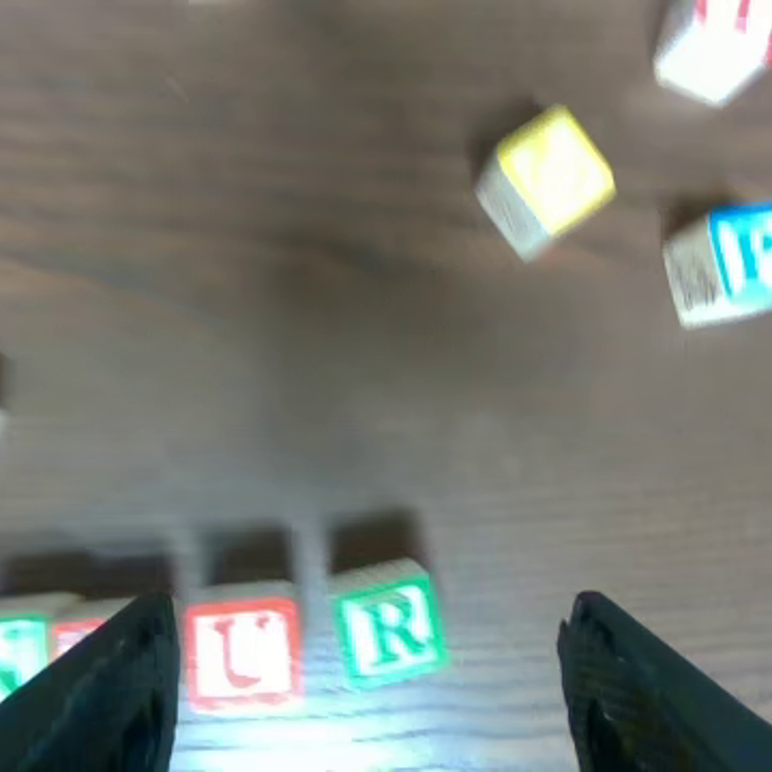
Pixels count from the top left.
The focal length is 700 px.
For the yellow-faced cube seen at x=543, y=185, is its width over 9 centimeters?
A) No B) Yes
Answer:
A
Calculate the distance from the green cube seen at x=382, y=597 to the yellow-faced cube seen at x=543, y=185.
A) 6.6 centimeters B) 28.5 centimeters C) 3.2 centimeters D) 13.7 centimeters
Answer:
D
